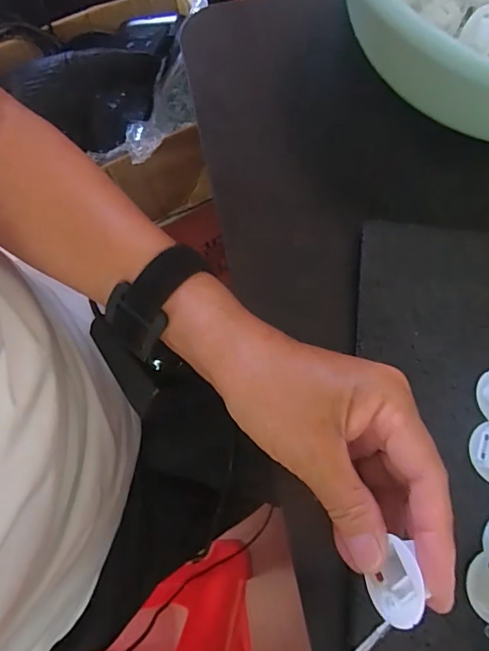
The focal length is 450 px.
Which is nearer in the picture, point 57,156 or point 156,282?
point 156,282

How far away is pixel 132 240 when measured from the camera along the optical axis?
24.6cm

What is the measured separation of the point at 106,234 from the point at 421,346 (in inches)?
7.46

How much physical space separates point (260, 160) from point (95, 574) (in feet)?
1.127

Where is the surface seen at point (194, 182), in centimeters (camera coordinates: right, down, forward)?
(-6.0, -17.2, 53.1)

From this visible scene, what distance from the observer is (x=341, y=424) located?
204mm

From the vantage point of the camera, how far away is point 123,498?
375 millimetres

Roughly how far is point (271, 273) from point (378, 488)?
0.427 ft

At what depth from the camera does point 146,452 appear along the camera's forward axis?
1.378 ft

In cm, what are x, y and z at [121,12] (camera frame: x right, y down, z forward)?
(-15.4, -39.5, 53.8)

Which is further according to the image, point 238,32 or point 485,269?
point 238,32

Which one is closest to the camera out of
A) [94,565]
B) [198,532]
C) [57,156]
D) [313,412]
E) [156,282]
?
[313,412]

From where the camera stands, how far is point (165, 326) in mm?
233

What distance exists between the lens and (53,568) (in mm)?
299

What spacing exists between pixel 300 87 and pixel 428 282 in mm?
162

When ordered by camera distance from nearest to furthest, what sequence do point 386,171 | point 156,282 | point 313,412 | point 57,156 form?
point 313,412 < point 156,282 < point 57,156 < point 386,171

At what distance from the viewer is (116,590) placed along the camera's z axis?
0.406m

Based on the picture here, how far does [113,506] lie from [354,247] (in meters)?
0.260

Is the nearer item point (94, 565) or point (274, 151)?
point (274, 151)

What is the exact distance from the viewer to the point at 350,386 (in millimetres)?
209

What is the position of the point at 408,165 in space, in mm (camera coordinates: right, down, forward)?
(107, -105, 290)

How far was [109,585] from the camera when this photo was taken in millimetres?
405

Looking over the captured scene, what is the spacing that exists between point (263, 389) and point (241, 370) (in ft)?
0.045
